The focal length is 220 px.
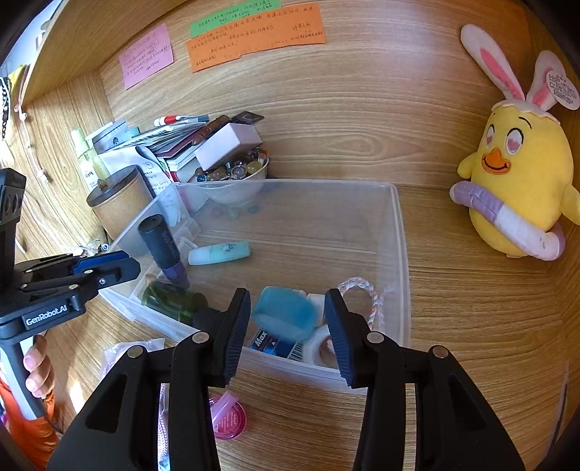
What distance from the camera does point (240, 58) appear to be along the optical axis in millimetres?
233

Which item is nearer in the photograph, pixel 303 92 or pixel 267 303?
pixel 267 303

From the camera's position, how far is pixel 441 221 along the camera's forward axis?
0.764 feet

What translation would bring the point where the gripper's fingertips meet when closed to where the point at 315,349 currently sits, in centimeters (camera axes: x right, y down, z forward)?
(2.0, 3.9, 1.4)

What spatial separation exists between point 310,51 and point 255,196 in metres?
0.205

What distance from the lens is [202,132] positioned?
9.88 inches

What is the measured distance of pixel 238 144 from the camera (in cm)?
25.8

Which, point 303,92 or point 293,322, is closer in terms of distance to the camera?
point 293,322

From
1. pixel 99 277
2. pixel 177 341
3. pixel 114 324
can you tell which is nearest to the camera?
pixel 99 277

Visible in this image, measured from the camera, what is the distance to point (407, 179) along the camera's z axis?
29.2 centimetres

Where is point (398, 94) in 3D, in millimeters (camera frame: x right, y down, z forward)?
(144, -186, 214)

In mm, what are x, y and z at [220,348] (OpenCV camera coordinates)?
(-23, 38, 70)

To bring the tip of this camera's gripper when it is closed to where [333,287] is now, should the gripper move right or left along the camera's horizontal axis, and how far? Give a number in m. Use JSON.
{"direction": "right", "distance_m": 0.042}

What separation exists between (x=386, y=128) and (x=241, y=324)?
0.292 metres

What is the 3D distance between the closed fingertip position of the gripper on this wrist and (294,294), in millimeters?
36

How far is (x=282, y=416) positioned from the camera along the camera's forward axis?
124 mm

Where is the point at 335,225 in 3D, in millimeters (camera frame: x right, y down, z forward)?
(52, -16, 232)

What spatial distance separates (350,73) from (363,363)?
30.0 centimetres

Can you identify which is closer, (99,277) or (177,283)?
(99,277)

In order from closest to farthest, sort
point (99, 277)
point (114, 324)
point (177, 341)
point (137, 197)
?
point (99, 277)
point (177, 341)
point (114, 324)
point (137, 197)

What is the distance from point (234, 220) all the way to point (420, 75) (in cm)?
31.8

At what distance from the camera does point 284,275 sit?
0.719 ft

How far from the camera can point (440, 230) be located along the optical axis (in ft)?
0.729

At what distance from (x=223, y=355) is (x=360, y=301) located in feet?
0.471

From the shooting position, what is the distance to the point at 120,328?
0.636 feet

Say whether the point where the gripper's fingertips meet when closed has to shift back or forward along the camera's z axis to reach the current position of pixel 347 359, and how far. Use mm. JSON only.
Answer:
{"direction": "back", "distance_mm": 61}

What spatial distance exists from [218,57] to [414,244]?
36.3 cm
